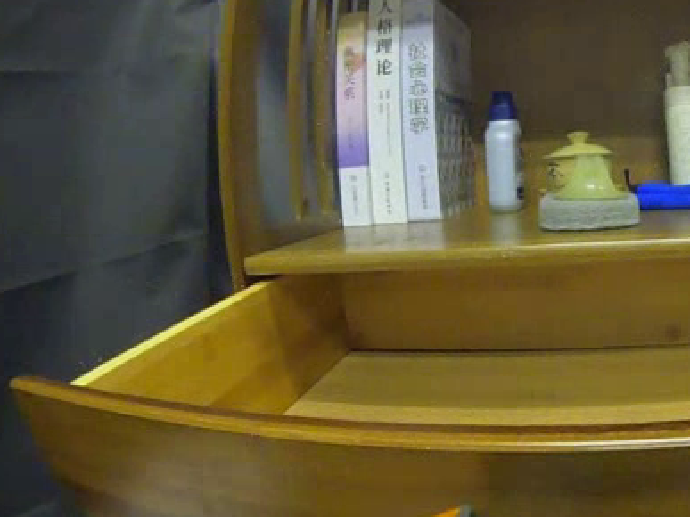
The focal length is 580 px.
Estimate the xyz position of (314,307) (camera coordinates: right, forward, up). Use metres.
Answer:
(-0.026, 0.476, -0.044)

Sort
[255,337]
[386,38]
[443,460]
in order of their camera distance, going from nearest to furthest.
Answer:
[443,460]
[255,337]
[386,38]

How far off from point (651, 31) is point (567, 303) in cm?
41.9

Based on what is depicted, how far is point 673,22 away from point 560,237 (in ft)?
1.407

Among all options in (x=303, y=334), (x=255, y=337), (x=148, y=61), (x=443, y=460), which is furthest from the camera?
(x=148, y=61)

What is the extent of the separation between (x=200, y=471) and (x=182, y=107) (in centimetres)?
96.0

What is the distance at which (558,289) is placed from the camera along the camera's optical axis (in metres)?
0.429

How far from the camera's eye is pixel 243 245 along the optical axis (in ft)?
1.439

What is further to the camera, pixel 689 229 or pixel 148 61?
pixel 148 61

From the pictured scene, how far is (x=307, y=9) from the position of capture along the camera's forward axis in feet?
1.661

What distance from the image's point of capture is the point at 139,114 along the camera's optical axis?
976 mm

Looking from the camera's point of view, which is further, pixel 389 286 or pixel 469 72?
pixel 469 72

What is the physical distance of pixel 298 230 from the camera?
1.677 ft

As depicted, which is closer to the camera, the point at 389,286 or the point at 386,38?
the point at 389,286

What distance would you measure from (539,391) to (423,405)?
0.083 meters

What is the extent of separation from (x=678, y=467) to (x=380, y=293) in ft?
1.258

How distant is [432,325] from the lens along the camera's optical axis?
483mm

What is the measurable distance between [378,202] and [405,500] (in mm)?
448

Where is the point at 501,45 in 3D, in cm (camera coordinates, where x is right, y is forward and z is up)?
(17.0, 65.5, 29.9)

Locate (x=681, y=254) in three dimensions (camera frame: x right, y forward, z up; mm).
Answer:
(199, 307, 4)

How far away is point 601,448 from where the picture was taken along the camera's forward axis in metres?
0.122

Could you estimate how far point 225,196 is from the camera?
16.85 inches

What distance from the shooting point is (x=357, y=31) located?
21.52 inches
